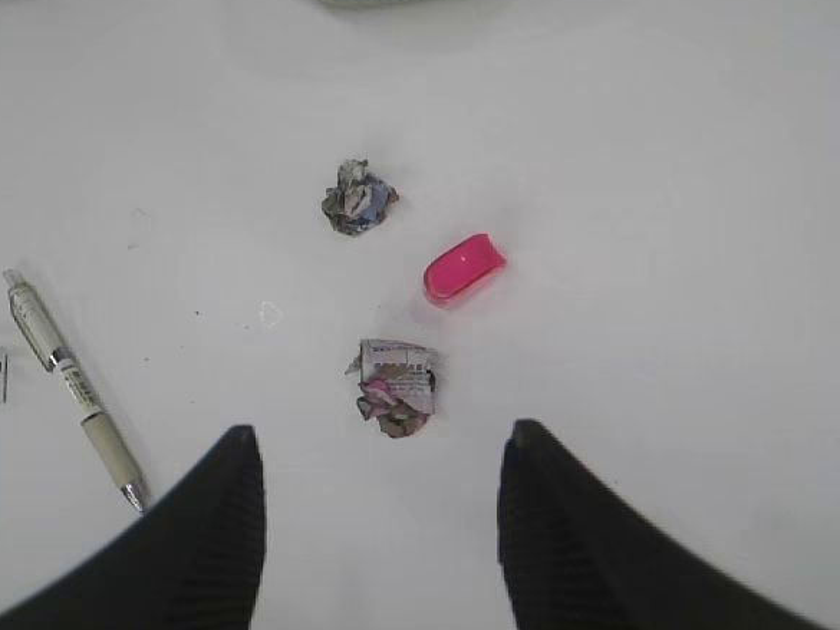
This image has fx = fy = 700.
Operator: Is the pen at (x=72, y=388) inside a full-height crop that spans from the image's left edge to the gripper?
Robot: yes
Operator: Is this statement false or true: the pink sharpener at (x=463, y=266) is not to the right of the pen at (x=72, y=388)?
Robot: false
